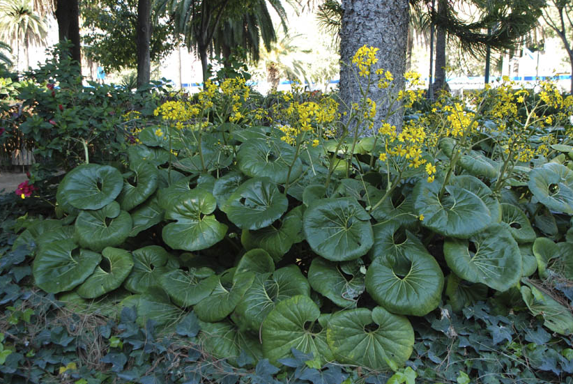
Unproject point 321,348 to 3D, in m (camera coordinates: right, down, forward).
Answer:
(0.16, 0.71, 1.87)

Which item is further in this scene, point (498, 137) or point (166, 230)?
point (498, 137)

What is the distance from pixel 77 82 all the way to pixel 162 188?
1.31m

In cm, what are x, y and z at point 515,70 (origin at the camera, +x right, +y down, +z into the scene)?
(1841, -981, 3338)

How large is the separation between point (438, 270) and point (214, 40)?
20358 mm

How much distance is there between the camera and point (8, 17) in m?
33.1

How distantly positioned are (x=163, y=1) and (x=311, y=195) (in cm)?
1671

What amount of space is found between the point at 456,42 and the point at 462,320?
20.8 ft

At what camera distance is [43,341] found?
1952 mm

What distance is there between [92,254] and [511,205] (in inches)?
96.6

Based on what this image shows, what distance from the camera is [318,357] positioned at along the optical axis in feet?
6.02

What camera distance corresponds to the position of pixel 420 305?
1.82m

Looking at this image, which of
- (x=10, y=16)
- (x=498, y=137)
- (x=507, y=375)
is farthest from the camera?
(x=10, y=16)

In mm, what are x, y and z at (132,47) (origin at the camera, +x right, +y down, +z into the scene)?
(-5145, -4807, 13812)

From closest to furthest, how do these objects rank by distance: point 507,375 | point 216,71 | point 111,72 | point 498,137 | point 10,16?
point 507,375 < point 498,137 < point 216,71 < point 111,72 < point 10,16

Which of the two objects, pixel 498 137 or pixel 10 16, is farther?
pixel 10 16

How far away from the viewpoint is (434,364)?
6.18 ft

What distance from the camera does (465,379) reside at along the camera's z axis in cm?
177

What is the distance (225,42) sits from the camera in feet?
67.4

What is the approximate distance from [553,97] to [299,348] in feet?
7.33

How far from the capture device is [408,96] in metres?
2.24

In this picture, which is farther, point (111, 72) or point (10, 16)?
point (10, 16)

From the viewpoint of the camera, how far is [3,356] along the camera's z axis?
5.91ft
